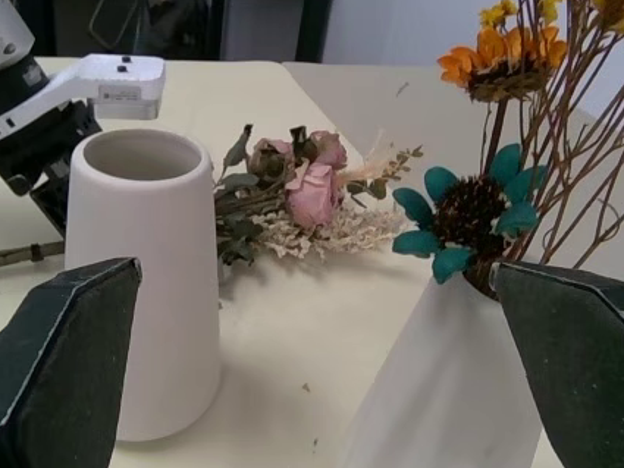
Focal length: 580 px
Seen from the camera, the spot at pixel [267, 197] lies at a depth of 0.420 m.
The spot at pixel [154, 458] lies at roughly 0.284 m from the camera.
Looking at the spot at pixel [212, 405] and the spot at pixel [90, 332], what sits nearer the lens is the spot at pixel [90, 332].
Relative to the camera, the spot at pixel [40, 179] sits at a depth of 0.367 m.
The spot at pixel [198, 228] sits 0.248 m from the camera.
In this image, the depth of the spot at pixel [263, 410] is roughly 0.322 m.
